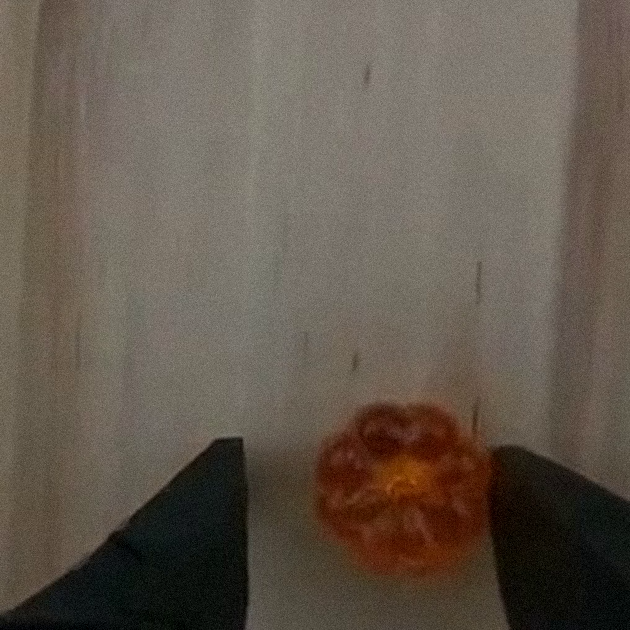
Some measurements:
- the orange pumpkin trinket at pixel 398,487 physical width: 0.9 in
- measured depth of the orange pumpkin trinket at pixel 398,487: 4.0 in
